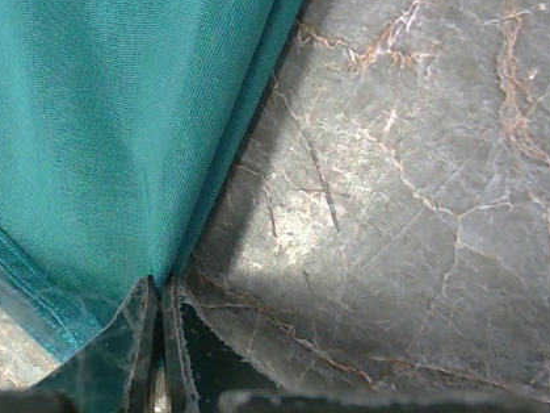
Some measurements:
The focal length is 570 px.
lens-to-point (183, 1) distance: 14.6 centimetres
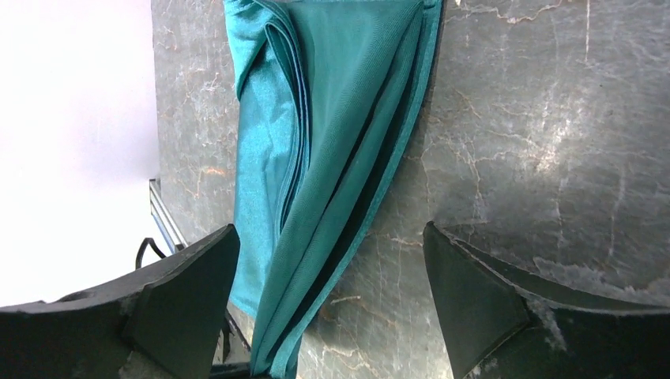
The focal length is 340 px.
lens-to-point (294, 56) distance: 20.3 centimetres
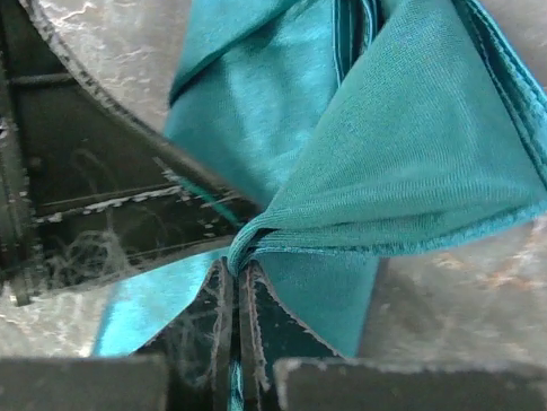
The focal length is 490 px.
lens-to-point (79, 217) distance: 14.3 centimetres
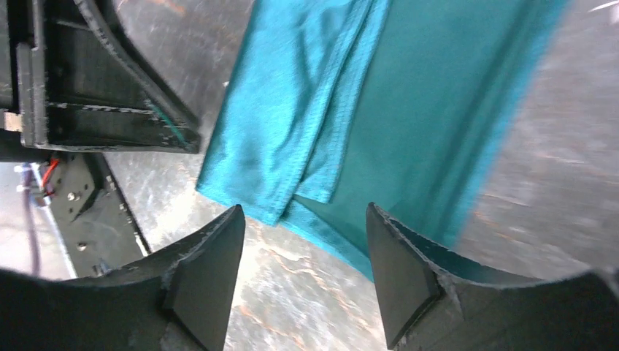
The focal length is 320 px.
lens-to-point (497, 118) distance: 15.4 centimetres
